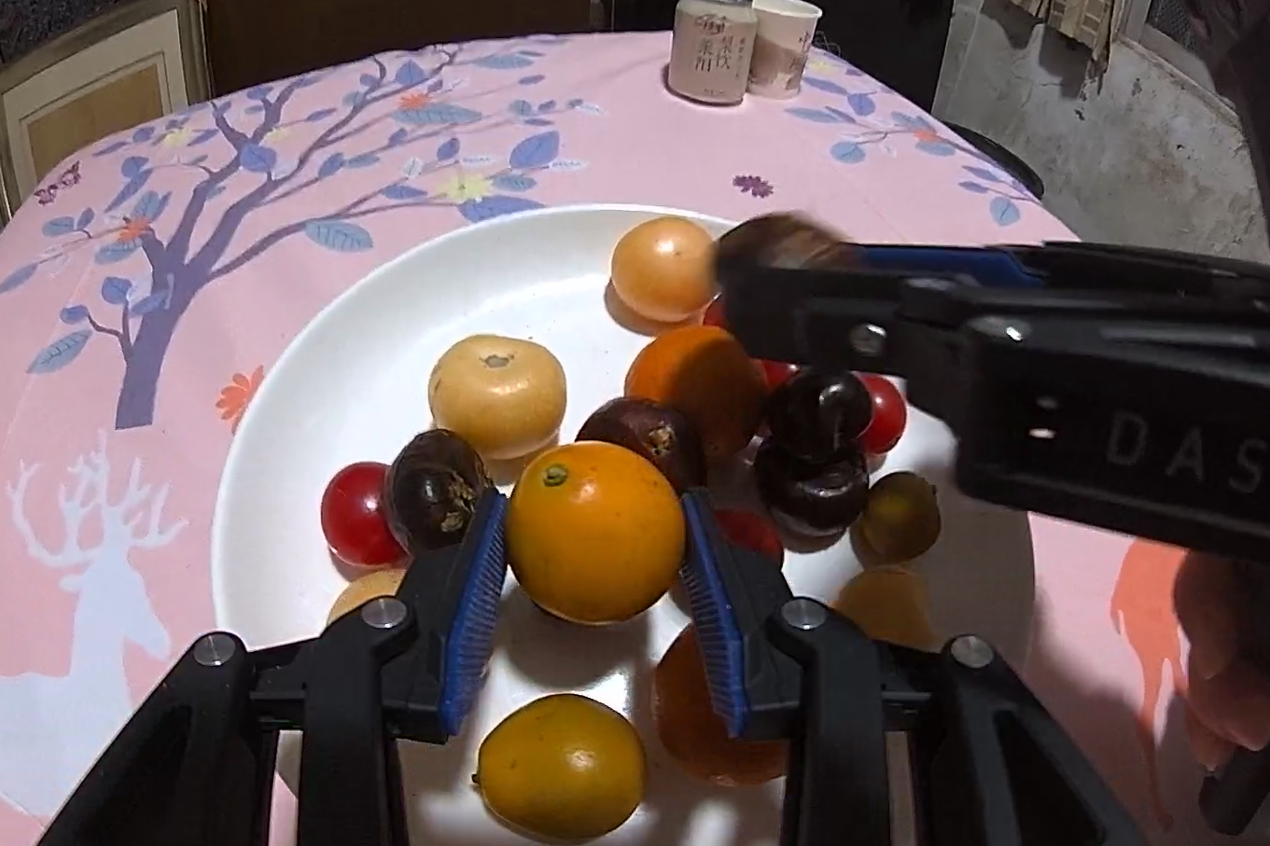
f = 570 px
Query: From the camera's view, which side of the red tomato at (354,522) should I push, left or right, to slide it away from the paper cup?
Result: Right.
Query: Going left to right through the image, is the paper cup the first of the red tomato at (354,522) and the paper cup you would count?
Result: No.
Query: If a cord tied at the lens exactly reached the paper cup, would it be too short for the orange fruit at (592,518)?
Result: No.
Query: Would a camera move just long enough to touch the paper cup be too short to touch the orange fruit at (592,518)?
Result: No.
